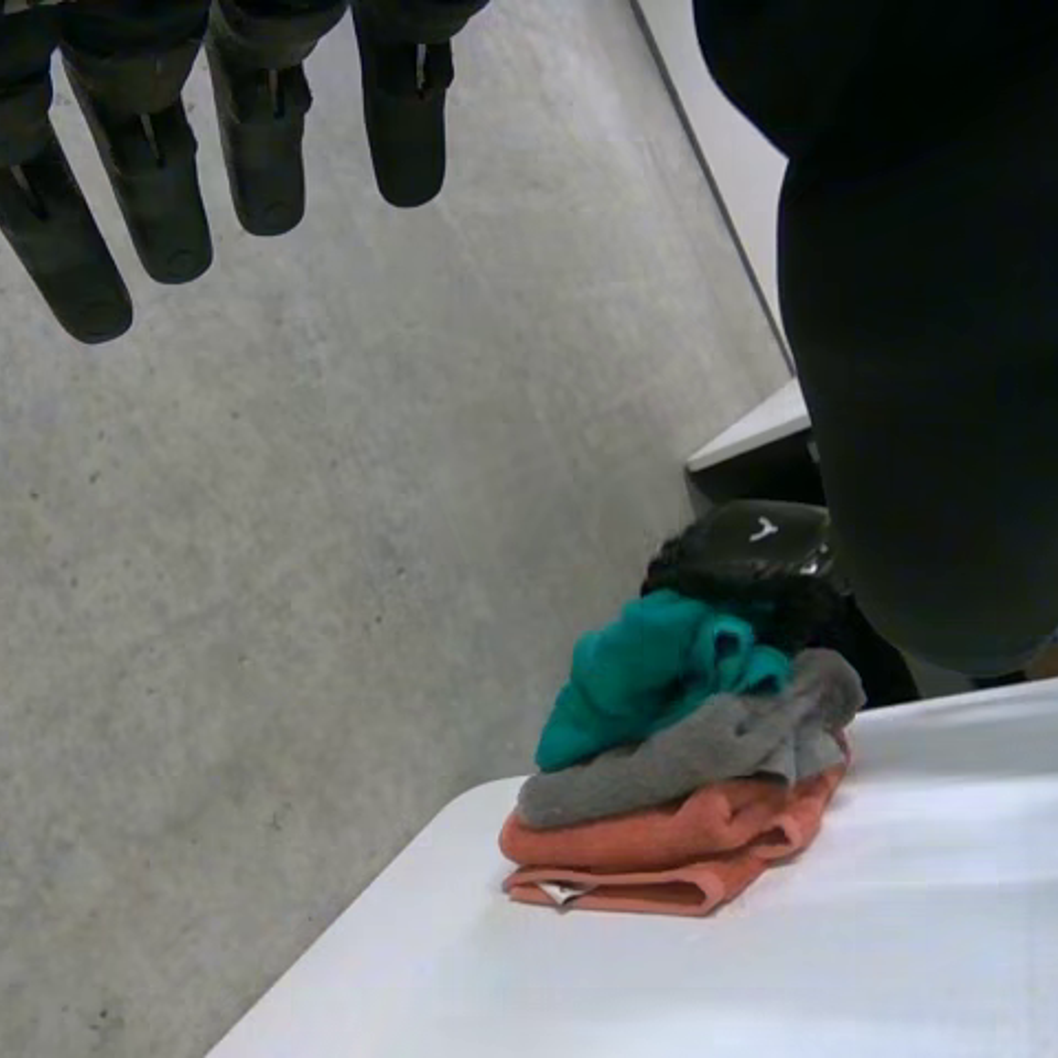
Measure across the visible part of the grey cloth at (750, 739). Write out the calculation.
Real size ≈ 22.7 cm
Endpoints: (563, 826), (861, 688)
Size in the image = √((861 − 563)² + (826 − 688)²) = 328 px
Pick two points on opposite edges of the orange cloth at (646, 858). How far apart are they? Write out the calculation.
Real size ≈ 23.0 cm
Endpoints: (506, 880), (816, 832)
Size in the image = √((816 − 506)² + (880 − 832)²) = 314 px
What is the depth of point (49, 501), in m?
0.694
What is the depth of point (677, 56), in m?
2.387
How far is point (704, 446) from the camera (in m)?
1.846
